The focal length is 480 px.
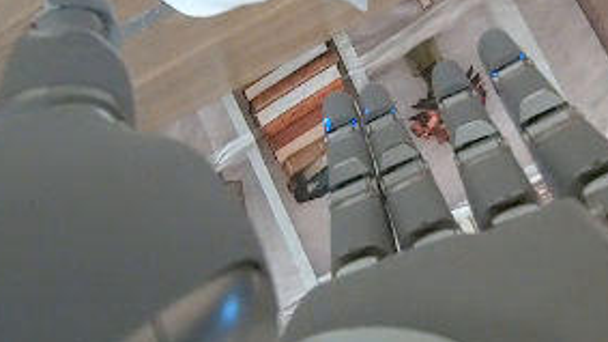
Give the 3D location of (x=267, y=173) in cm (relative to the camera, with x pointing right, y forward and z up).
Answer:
(-4.3, 63.3, 0.0)

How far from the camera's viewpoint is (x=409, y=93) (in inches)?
21.34

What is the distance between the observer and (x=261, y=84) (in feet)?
2.04

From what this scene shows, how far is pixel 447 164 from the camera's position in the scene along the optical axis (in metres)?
0.53

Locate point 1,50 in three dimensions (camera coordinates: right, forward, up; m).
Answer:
(-0.192, 0.335, 0.073)

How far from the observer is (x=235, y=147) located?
64.7 cm

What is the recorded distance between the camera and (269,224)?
641 mm

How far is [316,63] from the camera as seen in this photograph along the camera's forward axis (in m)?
0.59

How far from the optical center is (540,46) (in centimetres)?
47.6

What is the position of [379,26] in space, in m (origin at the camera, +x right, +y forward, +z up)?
(0.092, 0.551, 0.158)

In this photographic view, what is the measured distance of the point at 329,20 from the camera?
0.51 meters

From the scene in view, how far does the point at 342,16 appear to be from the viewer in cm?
51.4

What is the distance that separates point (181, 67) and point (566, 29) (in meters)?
0.40
